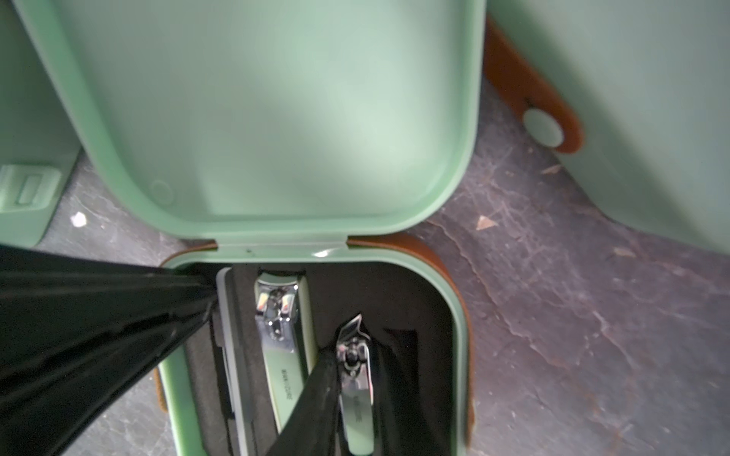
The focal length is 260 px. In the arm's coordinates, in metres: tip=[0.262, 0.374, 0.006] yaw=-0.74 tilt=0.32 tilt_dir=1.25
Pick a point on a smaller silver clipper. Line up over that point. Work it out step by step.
Smaller silver clipper: at (356, 379)
Going straight down, the gripper lands at: (360, 368)
Gap right in the picture ~ -0.001 m
Gap up in the picture ~ 0.001 m
Picture right, in the arm's axes = (cos(yaw), sin(yaw)) = (cos(-0.74), sin(-0.74)) = (0.738, -0.674)
Picture up, in the arm's axes = (-sin(yaw), cos(yaw)) = (0.674, 0.738)
Move = gap right * picture right + gap up * picture up = -0.001 * (0.738, -0.674) + 0.001 * (0.674, 0.738) = (0.000, 0.001) m
Target = tip + move = (0.262, 0.374) + (0.000, 0.001) = (0.262, 0.375) m
Distance to move = sqrt(0.000**2 + 0.001**2) = 0.001 m
Lined up before the move (within 0.02 m)? 0.001 < 0.02, so yes
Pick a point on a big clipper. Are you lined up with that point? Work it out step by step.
Big clipper: at (282, 348)
Going straight down, the gripper lands at: (360, 368)
Gap right in the picture ~ -0.026 m
Gap up in the picture ~ 0.011 m
Picture right, in the arm's axes = (cos(yaw), sin(yaw)) = (cos(-0.74), sin(-0.74)) = (0.738, -0.674)
Picture up, in the arm's axes = (-sin(yaw), cos(yaw)) = (0.674, 0.738)
Move = gap right * picture right + gap up * picture up = -0.026 * (0.738, -0.674) + 0.011 * (0.674, 0.738) = (-0.012, 0.026) m
Target = tip + move = (0.262, 0.374) + (-0.012, 0.026) = (0.250, 0.400) m
Distance to move = sqrt((-0.012)**2 + 0.026**2) = 0.029 m
Lined up (within 0.02 m)? 0.029 >= 0.02, so no
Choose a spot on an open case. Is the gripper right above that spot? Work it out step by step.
Open case: at (276, 118)
Going straight down, the gripper lands at: (360, 368)
Gap right in the picture ~ -0.022 m
Gap up in the picture ~ 0.080 m
Picture right, in the arm's axes = (cos(yaw), sin(yaw)) = (cos(-0.74), sin(-0.74)) = (0.738, -0.674)
Picture up, in the arm's axes = (-sin(yaw), cos(yaw)) = (0.674, 0.738)
Move = gap right * picture right + gap up * picture up = -0.022 * (0.738, -0.674) + 0.080 * (0.674, 0.738) = (0.038, 0.074) m
Target = tip + move = (0.262, 0.374) + (0.038, 0.074) = (0.300, 0.448) m
Distance to move = sqrt(0.038**2 + 0.074**2) = 0.083 m
Lined up (within 0.02 m)? 0.083 >= 0.02, so no
